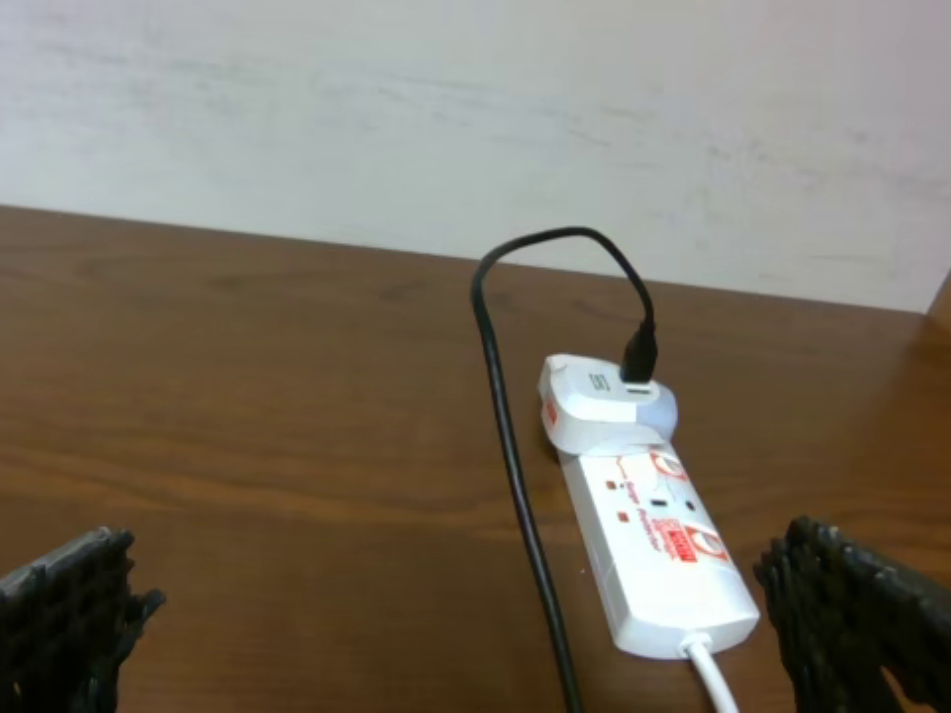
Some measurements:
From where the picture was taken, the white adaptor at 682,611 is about 270 mm away.
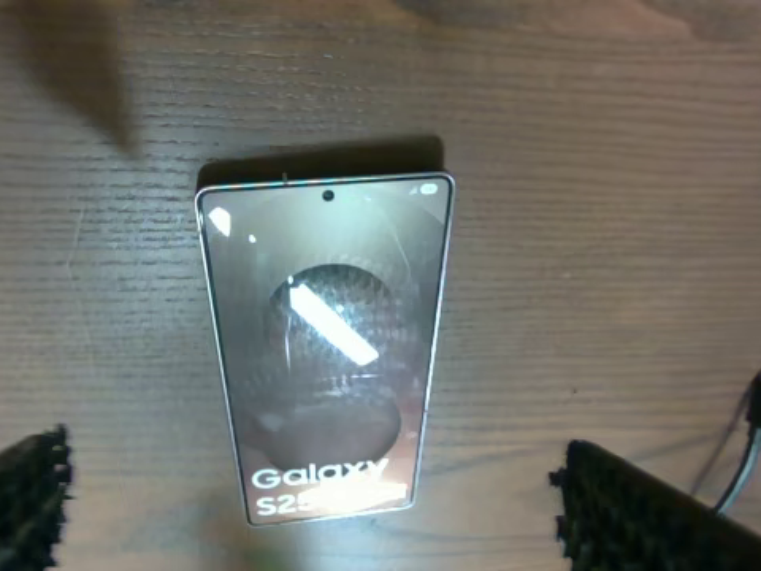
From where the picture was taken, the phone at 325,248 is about 161 mm away.
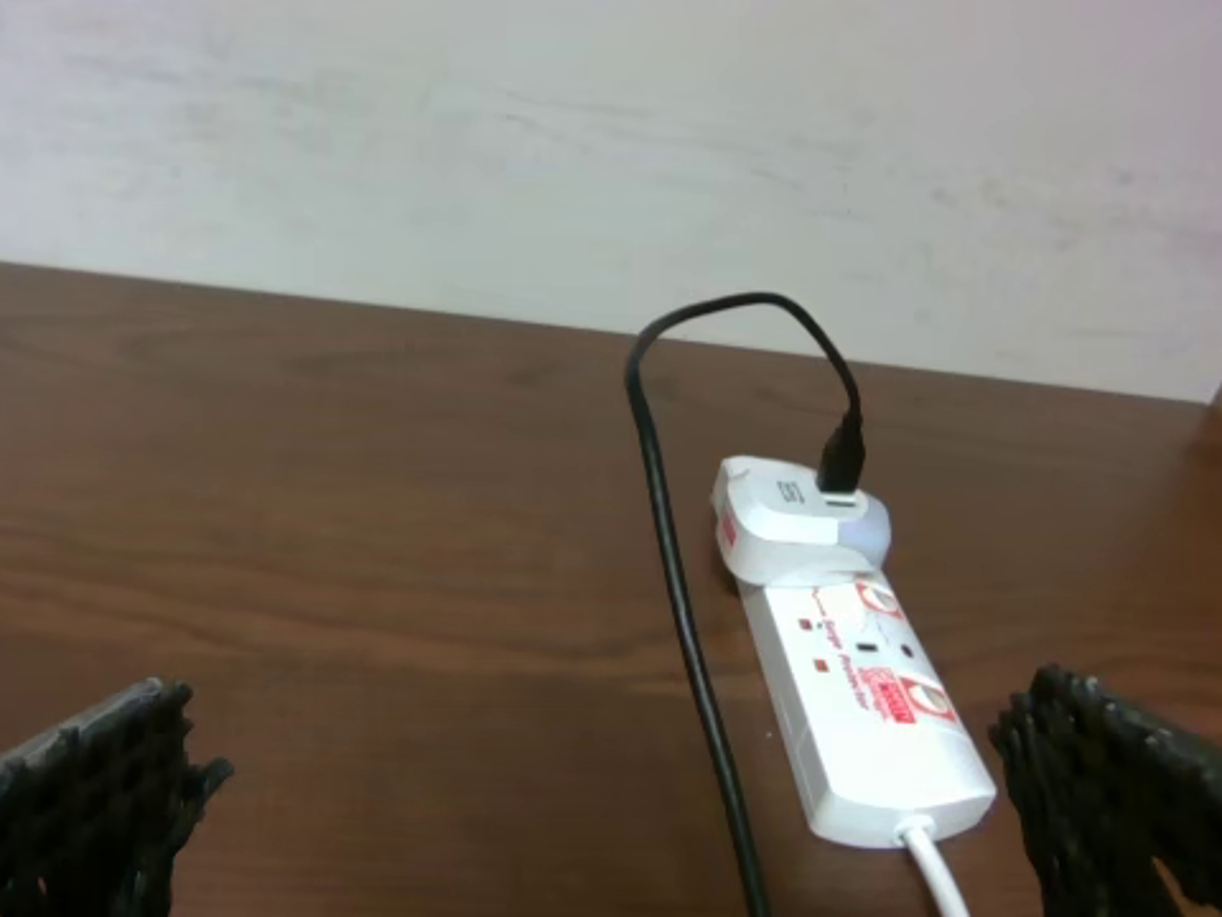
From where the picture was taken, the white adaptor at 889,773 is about 273 mm away.
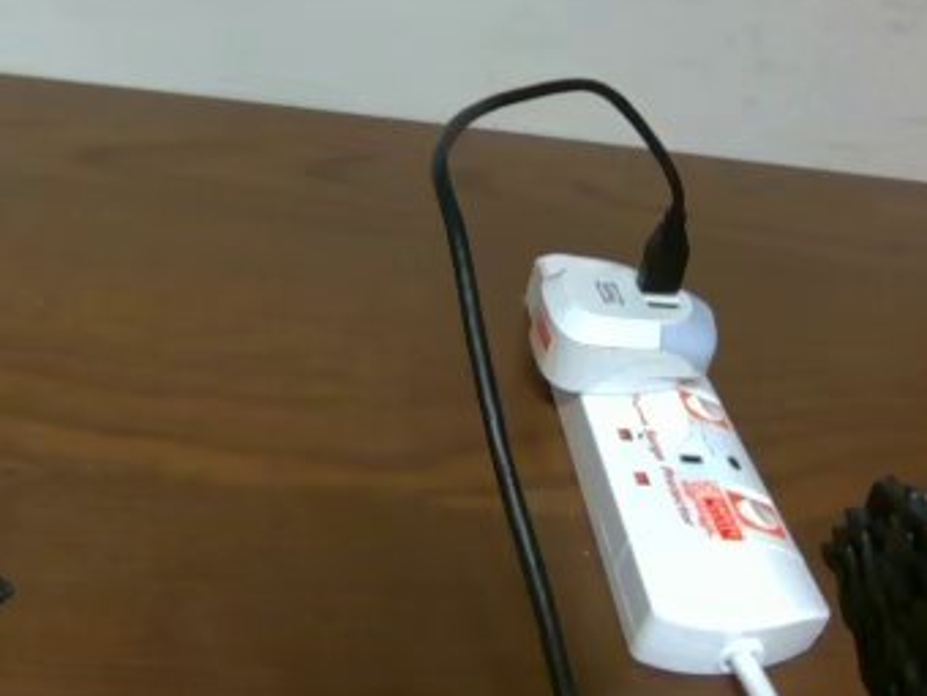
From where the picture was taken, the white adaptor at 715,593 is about 273 mm away.
